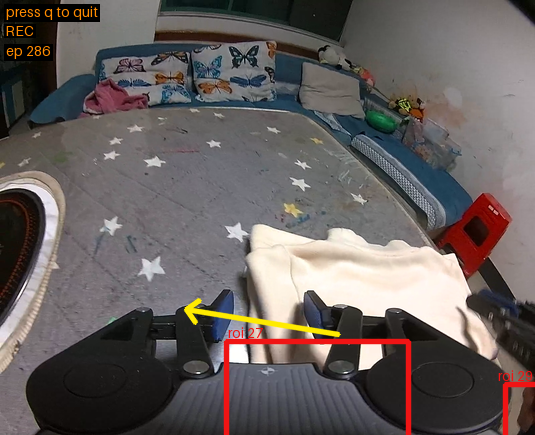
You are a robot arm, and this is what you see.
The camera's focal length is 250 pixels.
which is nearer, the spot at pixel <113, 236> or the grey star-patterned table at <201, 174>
The spot at pixel <113, 236>
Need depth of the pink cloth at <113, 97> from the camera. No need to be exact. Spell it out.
One hundred centimetres
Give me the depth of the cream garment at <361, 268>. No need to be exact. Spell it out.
Twenty-two centimetres
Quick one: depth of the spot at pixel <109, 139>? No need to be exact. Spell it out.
Thirty-one centimetres
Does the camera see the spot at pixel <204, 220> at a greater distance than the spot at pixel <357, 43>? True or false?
False
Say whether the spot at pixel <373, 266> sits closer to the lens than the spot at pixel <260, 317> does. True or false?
False
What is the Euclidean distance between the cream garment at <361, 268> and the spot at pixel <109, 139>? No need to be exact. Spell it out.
Thirty-nine centimetres
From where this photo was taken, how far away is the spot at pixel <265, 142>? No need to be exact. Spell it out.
Thirty-nine centimetres
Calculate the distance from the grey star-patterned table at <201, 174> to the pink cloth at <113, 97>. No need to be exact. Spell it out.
One hundred twenty-three centimetres
